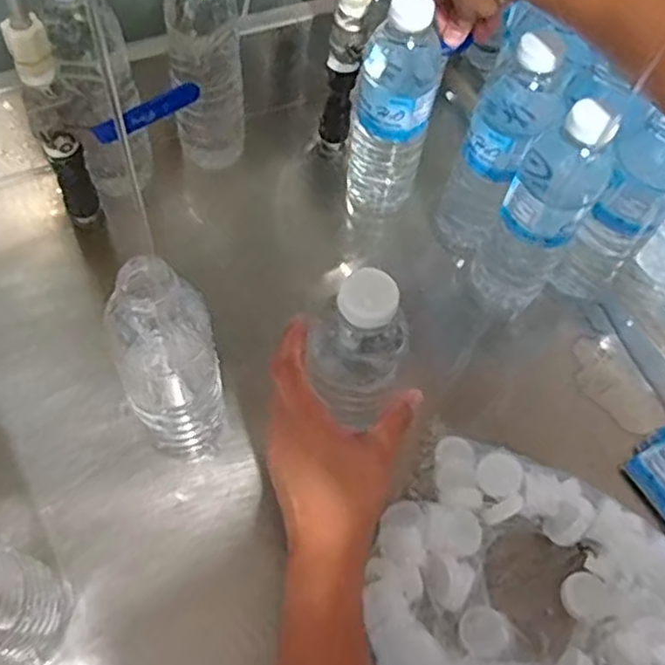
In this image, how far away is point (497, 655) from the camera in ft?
1.51

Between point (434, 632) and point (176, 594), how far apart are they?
0.578 ft

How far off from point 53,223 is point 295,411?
341mm

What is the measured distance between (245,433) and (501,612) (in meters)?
0.22

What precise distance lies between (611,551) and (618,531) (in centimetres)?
1.6

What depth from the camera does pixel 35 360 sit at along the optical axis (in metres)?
0.55

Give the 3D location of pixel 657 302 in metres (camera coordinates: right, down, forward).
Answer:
(0.286, -0.027, 0.617)

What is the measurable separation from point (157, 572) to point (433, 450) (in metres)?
0.22

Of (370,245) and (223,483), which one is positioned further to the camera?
(370,245)

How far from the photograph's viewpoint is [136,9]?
2.055ft

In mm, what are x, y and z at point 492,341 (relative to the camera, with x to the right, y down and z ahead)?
(135, 7, 589)

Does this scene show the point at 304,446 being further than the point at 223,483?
No

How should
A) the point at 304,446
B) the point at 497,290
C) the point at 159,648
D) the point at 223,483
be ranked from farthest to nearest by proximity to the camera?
the point at 497,290
the point at 223,483
the point at 159,648
the point at 304,446

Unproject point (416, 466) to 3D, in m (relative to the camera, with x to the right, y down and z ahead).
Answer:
(0.064, 0.102, 0.538)

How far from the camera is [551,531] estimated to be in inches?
19.80

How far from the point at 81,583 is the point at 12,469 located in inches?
3.91

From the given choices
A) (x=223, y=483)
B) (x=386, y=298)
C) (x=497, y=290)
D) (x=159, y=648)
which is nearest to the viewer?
(x=386, y=298)

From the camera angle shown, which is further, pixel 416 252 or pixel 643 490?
pixel 416 252

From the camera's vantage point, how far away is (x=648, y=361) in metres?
0.59

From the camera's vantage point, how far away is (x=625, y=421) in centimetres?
56.2

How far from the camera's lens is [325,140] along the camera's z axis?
67.0 cm

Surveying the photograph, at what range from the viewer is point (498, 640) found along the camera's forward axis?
1.527ft

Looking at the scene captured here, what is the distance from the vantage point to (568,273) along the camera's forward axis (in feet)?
1.97
